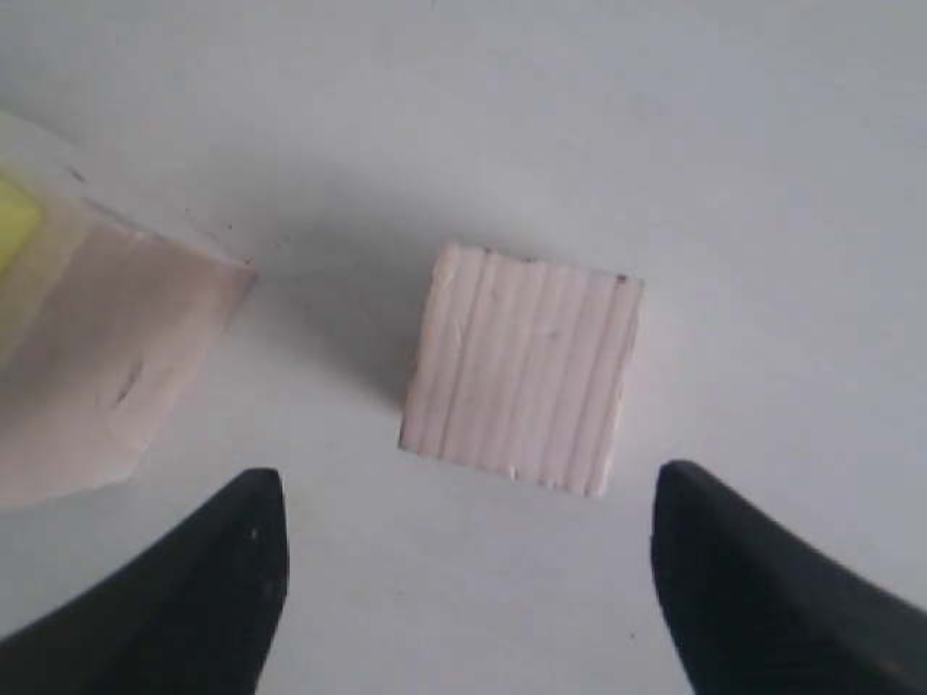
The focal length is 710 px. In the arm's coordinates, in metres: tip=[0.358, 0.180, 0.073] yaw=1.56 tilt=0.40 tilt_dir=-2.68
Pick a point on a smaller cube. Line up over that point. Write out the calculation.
Smaller cube: pixel (525, 367)
Where the gripper would land: (499, 469)
Gap right in the image ≈ 0.005 m
Gap up in the image ≈ 0.023 m
Image right, in the arm's axes = (cos(yaw), sin(yaw)) = (cos(1.56), sin(1.56)) = (0.011, 1.000)
Image up, in the arm's axes = (-sin(yaw), cos(yaw)) = (-1.000, 0.011)
Move = gap right × image right + gap up × image up = 0.005 × (0.011, 1.000) + 0.023 × (-1.000, 0.011) = (-0.023, 0.005) m
Target = tip + move = (0.358, 0.180) + (-0.023, 0.005) = (0.335, 0.185) m
Distance to move = √((-0.023)² + 0.005²) = 0.024 m
Already lined up (within 0.02 m)? 0.024 ≥ 0.02, so no
